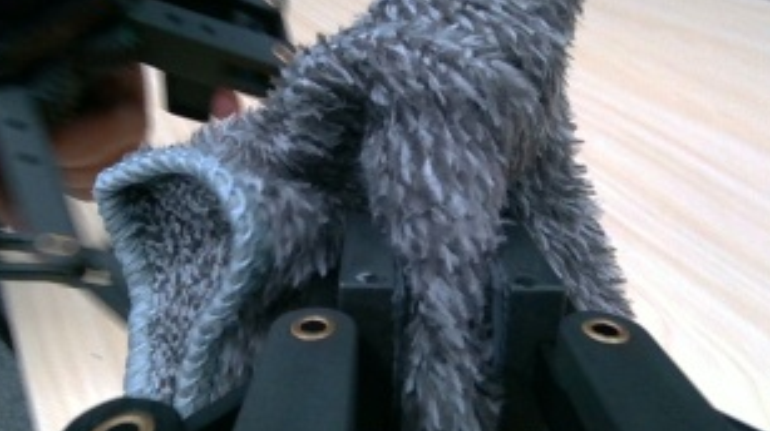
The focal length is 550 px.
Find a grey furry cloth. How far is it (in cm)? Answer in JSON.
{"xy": [432, 179], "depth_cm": 7.7}
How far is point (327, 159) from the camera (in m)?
0.087
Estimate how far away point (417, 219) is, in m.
0.077
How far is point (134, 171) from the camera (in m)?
0.094
